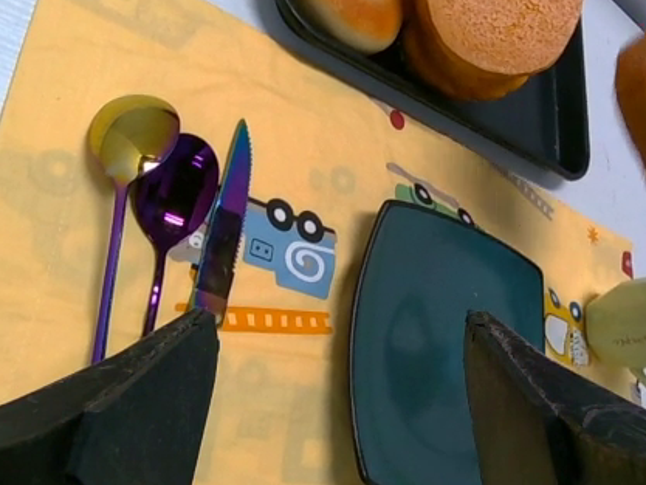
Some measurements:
Question: Checking: how far is the gold spoon at pixel (132, 138) from my camera right now?
(a) 421 mm
(b) 284 mm
Answer: b

Question: Tell me the distance from the viewpoint to pixel (498, 138).
(a) 473 mm
(b) 217 mm
Answer: a

Question: How far is the knife at pixel (225, 227) located from the purple spoon at pixel (174, 188)?
(a) 12 mm
(b) 6 mm
(c) 43 mm
(d) 22 mm
Answer: c

Question: Does pixel (462, 93) or the purple spoon at pixel (174, 188) sit farther from the camera?
(a) pixel (462, 93)
(b) the purple spoon at pixel (174, 188)
Answer: a

Question: In this picture, how far from the camera is the knife at pixel (225, 227)?
(a) 581 mm
(b) 323 mm
(c) 180 mm
Answer: b

Question: The gold spoon at pixel (132, 138) and pixel (106, 388): distance?
(a) 446 mm
(b) 208 mm
Answer: b

